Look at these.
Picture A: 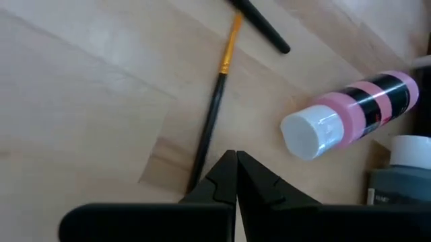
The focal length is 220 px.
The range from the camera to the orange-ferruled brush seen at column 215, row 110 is 11.6 cm.
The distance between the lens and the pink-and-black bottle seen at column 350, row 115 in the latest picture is 12.0 cm.
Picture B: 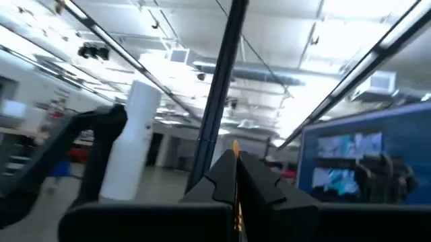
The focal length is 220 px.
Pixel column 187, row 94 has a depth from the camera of 485.0 cm.
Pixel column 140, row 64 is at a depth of 328.0 cm.
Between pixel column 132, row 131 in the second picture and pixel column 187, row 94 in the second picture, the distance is 146.9 cm.
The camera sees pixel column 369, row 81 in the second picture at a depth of 306.8 cm.
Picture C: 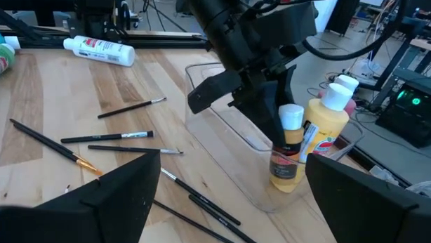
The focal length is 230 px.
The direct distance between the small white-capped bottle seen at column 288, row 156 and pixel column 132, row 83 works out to 38.6 cm.
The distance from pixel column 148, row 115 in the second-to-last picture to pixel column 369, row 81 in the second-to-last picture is 363.1 cm.
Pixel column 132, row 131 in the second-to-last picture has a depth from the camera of 396.1 cm.
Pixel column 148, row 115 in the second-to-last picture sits 414.4 cm from the camera.
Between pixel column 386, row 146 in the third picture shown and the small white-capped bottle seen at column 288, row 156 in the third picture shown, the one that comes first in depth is the small white-capped bottle seen at column 288, row 156 in the third picture shown.
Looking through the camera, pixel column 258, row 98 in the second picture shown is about 502.8 cm away.
